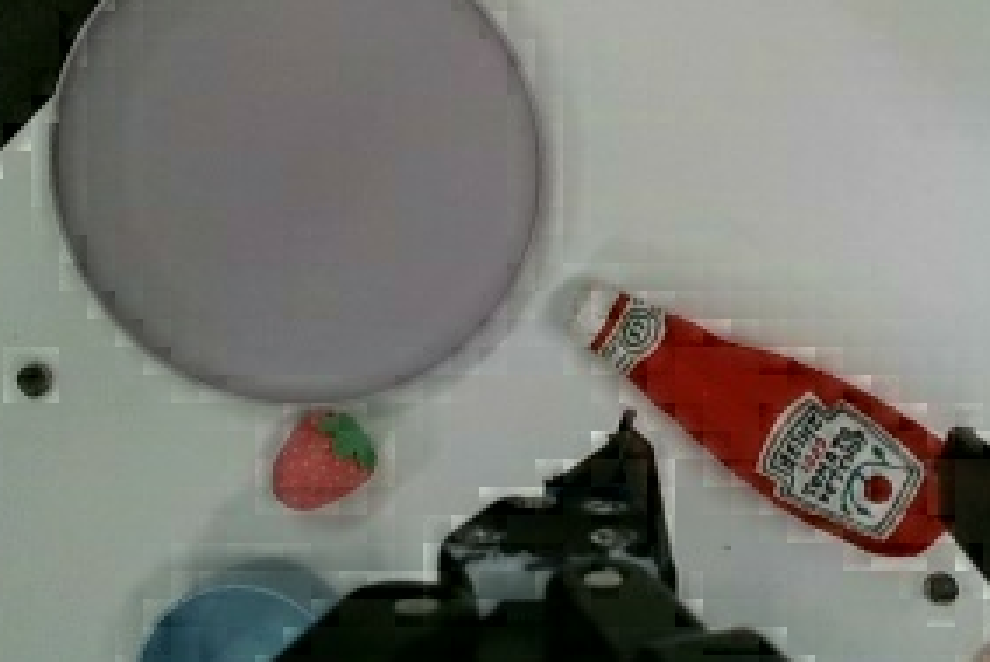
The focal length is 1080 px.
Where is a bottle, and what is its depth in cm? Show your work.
Location: (802, 432)
Endpoints: (734, 470), (790, 357)
Span in pixels = sqrt((790 - 734)^2 + (470 - 357)^2) = 126 px
Actual span ≈ 6.2 cm
Depth = focal length * actual span / span in pixels = 1080 * 6.2 / 126 = 53.1 cm
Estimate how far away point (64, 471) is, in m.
0.548
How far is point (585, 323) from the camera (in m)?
0.551
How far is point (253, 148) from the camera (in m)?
0.527
